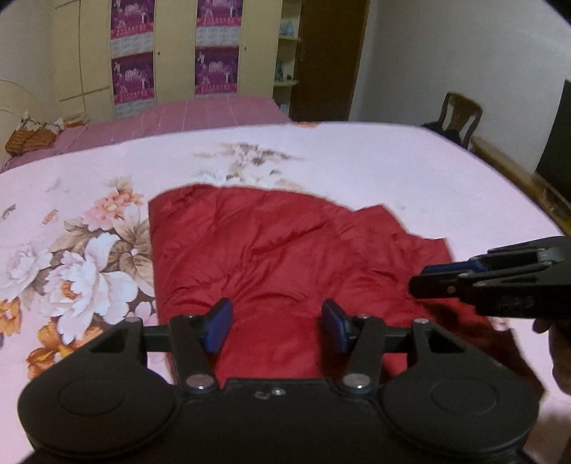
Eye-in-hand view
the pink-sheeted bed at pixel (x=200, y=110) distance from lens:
5.0 ft
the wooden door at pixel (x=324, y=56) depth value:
8.2 ft
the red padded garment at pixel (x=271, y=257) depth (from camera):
0.5 ft
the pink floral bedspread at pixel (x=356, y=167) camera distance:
1.5 ft
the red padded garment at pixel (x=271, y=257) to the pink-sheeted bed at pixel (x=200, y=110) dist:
5.5 ft
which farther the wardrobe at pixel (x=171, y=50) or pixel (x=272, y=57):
Pixel (x=272, y=57)
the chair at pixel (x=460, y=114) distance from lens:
5.5 ft
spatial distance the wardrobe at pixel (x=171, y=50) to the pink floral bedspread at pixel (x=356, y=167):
7.1 ft
